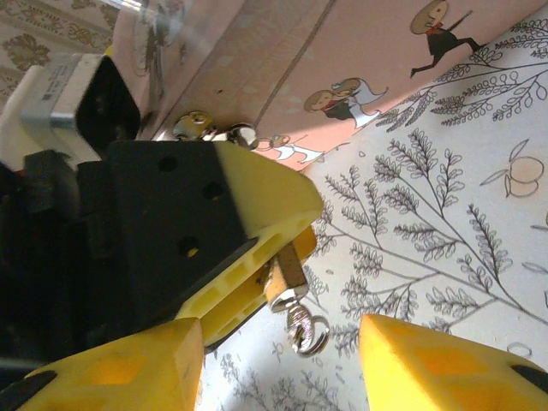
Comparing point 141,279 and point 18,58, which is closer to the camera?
point 141,279

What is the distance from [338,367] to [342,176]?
9.2 centimetres

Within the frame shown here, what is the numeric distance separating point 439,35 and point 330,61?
0.130ft

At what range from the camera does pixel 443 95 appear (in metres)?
0.14

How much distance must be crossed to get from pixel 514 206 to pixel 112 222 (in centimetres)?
12.7

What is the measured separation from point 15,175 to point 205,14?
7.9 cm

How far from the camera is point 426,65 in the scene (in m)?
0.13

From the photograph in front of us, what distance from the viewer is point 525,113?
11.1cm

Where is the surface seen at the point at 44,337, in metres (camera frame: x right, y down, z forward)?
(-0.058, 0.033, 0.082)

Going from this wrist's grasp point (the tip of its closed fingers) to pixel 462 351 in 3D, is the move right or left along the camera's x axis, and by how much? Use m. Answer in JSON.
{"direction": "right", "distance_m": 0.038}

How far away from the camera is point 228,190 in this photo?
95mm

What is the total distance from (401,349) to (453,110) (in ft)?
0.33

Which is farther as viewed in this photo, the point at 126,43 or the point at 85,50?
the point at 85,50

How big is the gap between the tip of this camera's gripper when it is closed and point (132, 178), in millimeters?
62

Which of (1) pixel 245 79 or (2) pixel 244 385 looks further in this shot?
(2) pixel 244 385

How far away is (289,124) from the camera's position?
148 millimetres

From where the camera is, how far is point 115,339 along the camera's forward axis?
0.08 metres

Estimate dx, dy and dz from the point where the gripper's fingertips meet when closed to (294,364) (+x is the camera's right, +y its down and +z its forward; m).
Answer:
(0.008, 0.050, 0.086)

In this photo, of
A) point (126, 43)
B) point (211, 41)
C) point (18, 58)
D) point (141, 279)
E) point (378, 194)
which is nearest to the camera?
point (141, 279)

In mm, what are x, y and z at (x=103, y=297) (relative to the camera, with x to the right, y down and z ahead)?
(-47, 25, 89)

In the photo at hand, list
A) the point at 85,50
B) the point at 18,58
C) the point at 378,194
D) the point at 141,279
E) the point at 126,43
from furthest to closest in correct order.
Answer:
the point at 85,50 > the point at 18,58 > the point at 126,43 > the point at 378,194 > the point at 141,279

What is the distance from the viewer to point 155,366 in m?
0.07

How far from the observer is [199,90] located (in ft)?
0.40

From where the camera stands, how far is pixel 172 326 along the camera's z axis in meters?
0.08

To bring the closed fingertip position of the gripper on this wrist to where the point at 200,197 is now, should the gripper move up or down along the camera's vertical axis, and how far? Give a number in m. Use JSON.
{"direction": "up", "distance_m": 0.038}

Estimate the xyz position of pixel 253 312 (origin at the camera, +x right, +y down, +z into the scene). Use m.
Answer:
(-0.010, 0.046, 0.144)

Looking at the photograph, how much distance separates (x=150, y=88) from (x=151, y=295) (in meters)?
0.12
